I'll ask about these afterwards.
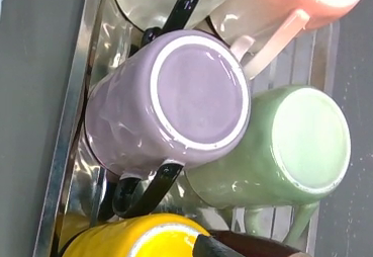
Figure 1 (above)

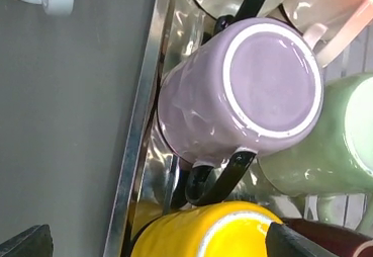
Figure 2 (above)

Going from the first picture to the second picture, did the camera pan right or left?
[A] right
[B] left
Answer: B
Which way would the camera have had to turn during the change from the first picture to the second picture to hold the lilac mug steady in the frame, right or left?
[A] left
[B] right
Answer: B
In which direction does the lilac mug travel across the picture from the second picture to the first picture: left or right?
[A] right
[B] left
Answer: B
